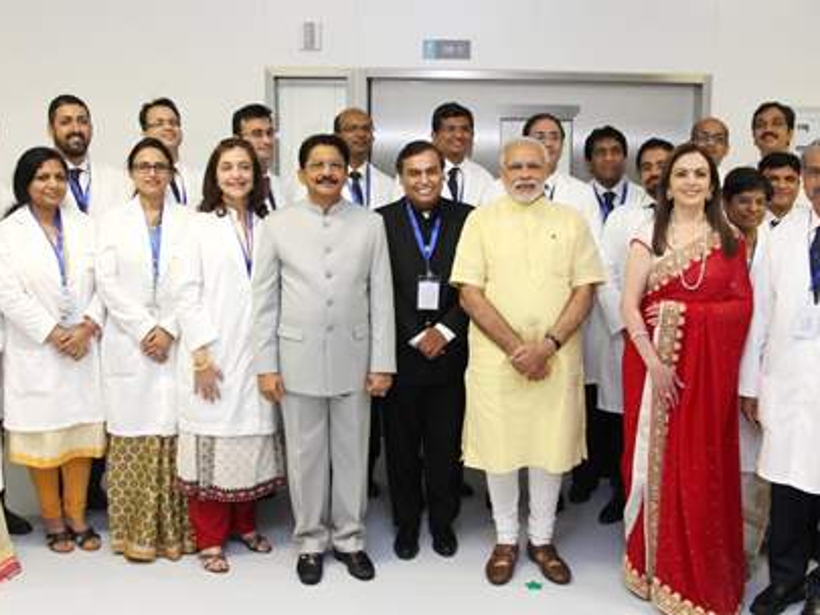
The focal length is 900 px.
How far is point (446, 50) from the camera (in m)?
5.379
